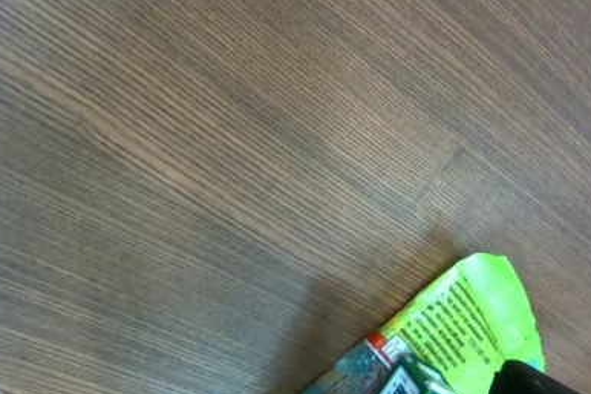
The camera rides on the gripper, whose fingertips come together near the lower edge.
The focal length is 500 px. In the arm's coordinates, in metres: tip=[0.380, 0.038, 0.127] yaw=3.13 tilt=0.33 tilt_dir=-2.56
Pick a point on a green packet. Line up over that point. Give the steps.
Green packet: at (464, 324)
Where the gripper would land: (159, 204)
Error right in the picture ~ 0.160 m
Error up in the picture ~ -0.071 m
Picture right, in the arm's axes = (cos(yaw), sin(yaw)) = (cos(3.13), sin(3.13)) = (-1.000, 0.012)
Picture up, in the arm's axes = (-sin(yaw), cos(yaw)) = (-0.012, -1.000)
Move = error right * picture right + error up * picture up = 0.160 * (-1.000, 0.012) + (-0.071) * (-0.012, -1.000) = (-0.159, 0.073) m
Goal = tip + move = (0.380, 0.038) + (-0.159, 0.073) = (0.221, 0.111) m
Length of the move = sqrt((-0.159)**2 + 0.073**2) = 0.175 m
Already lined up (within 0.02 m)? 0.175 >= 0.02, so no
